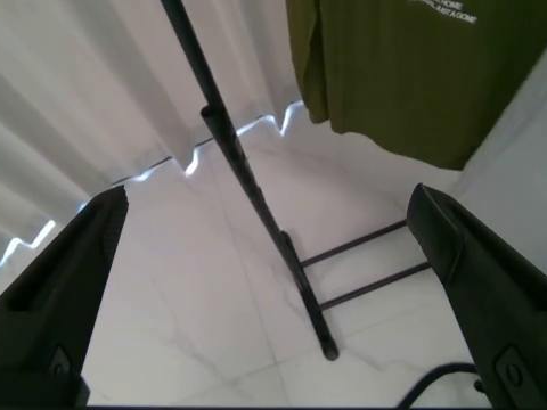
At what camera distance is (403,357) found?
38.50 inches

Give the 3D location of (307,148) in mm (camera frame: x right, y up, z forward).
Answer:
(123, 213, 1421)

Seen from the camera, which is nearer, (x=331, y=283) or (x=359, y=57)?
(x=359, y=57)

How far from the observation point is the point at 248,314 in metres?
1.124

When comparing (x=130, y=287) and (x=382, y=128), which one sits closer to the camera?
(x=382, y=128)

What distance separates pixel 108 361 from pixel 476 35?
1249 mm

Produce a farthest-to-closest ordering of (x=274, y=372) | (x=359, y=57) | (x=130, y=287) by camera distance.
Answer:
1. (x=130, y=287)
2. (x=274, y=372)
3. (x=359, y=57)

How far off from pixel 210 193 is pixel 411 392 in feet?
2.982

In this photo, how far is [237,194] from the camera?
1.378 m

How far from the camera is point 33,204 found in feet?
4.348

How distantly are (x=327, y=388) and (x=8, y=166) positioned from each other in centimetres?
123.5

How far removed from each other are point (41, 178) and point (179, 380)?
881 mm

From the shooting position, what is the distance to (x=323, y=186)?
51.68 inches

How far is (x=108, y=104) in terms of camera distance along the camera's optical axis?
1219mm

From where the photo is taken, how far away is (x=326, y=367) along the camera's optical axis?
3.291 feet

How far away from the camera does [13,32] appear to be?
94.3cm

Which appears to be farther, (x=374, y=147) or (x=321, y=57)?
(x=374, y=147)

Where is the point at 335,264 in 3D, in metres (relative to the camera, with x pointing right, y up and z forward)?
(0.186, -0.182, 1.150)

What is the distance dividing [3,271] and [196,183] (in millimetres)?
876

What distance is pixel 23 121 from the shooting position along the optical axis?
44.16 inches

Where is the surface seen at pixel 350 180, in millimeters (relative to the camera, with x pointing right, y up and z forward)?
(259, 84, 1299)

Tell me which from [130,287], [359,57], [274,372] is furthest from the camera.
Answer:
[130,287]

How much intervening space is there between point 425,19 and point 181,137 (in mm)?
1070
